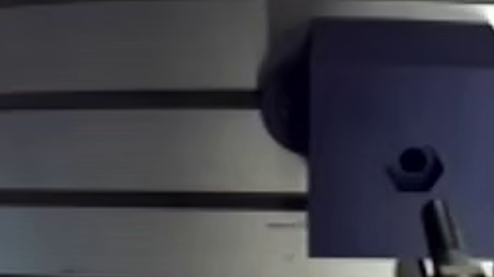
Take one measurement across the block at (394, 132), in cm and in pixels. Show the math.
True span ≈ 9.5 cm
Opposite edges: (391, 258), (398, 18)
Span in pixels = √((398 - 391)² + (258 - 18)²) = 240 px
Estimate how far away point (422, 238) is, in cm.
27.3
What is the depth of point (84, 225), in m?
0.354
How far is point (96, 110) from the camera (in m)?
0.326
